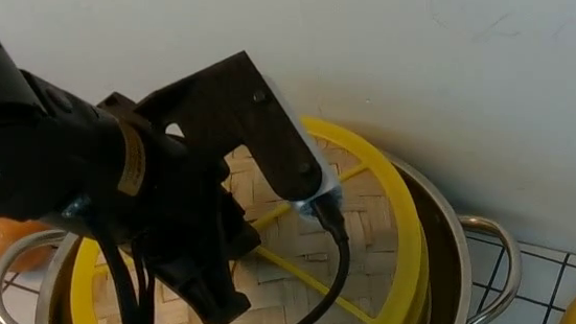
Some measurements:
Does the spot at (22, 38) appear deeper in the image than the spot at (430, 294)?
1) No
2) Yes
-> 2)
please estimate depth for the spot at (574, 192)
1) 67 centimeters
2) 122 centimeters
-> 1)
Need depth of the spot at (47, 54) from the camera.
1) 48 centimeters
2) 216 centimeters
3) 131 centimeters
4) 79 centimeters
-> 4)
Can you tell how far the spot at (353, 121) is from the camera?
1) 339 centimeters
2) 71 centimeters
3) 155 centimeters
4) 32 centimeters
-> 2)
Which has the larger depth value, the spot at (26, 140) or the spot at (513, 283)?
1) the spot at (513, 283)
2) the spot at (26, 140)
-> 1)
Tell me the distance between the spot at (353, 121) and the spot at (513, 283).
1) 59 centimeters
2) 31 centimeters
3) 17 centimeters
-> 3)
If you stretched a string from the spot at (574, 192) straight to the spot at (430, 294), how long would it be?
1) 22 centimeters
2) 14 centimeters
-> 2)
